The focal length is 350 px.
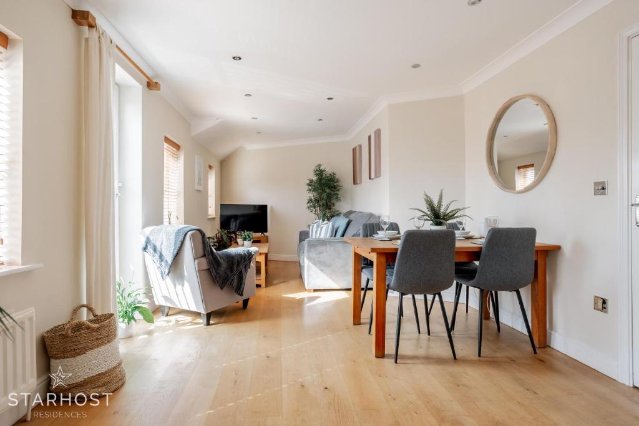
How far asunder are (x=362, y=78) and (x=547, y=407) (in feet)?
10.5

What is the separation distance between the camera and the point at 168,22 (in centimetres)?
259

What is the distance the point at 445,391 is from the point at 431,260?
0.79 metres

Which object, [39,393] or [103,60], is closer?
[39,393]

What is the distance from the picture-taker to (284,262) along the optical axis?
6.96 m

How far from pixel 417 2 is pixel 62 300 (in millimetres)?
2969

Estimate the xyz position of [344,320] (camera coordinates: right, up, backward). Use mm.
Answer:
(235, -1006, -3268)

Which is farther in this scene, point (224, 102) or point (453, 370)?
point (224, 102)

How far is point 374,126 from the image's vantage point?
5.00 m

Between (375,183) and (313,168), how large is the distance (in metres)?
2.25

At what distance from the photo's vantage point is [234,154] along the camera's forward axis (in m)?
7.45

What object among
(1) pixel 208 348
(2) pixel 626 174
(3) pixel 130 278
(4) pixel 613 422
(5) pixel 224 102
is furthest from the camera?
(5) pixel 224 102

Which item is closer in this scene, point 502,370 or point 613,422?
point 613,422

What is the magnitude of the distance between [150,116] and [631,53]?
3.83 metres

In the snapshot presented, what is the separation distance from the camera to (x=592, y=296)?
235cm

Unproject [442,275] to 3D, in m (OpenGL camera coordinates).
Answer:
(0.84, -0.43, -2.41)

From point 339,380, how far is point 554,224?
198cm

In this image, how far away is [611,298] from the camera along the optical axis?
221cm

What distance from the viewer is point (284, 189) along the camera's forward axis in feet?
23.5

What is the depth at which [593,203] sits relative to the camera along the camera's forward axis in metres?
2.34

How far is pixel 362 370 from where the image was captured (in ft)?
7.43

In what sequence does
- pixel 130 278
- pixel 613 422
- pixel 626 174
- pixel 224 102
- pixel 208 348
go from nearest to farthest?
pixel 613 422, pixel 626 174, pixel 208 348, pixel 130 278, pixel 224 102

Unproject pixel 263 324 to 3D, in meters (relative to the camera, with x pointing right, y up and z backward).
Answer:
(-0.51, -1.01, -3.18)
